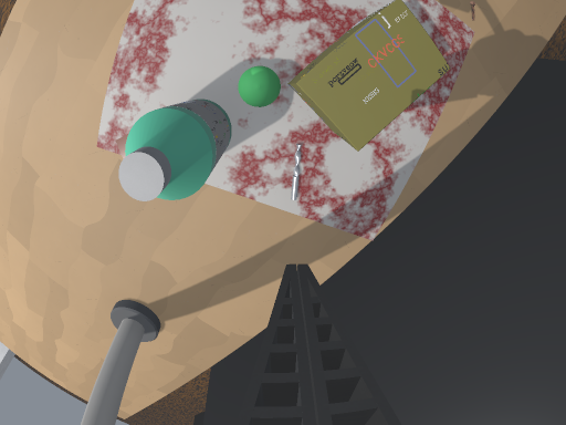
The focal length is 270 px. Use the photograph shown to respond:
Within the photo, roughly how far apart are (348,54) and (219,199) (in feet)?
0.690

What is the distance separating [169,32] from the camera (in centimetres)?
21.9

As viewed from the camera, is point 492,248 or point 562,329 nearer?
point 562,329

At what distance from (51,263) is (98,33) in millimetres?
373

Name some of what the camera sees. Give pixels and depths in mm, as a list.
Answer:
- box [371,74]: 166 mm
- bottle [174,149]: 155 mm
- ball [259,86]: 217 mm

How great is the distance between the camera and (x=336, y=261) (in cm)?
35.5

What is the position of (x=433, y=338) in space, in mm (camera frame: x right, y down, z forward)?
(327, 272, 482)

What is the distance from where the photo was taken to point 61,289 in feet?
1.211

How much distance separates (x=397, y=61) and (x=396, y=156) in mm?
146

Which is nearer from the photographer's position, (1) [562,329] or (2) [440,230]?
(1) [562,329]

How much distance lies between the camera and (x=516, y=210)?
1.534ft

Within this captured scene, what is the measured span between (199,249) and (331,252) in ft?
0.561

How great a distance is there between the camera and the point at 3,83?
205 mm

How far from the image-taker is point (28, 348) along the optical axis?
0.486 m

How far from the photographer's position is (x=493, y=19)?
0.681 feet

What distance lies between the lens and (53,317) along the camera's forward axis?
0.407 m

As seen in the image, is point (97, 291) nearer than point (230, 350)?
Yes

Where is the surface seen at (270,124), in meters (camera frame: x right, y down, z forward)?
(-0.013, -0.091, 0.271)
